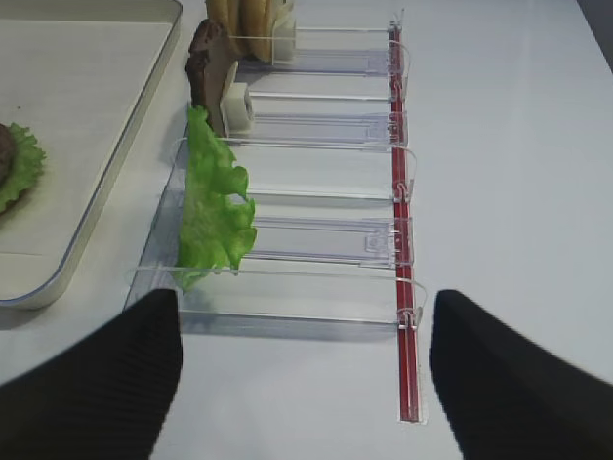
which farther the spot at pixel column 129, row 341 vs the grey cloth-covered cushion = Not in this picture.
red strip (x, y) = column 405, row 289
range to the spot at pixel column 536, row 176 = 37.7 centimetres.
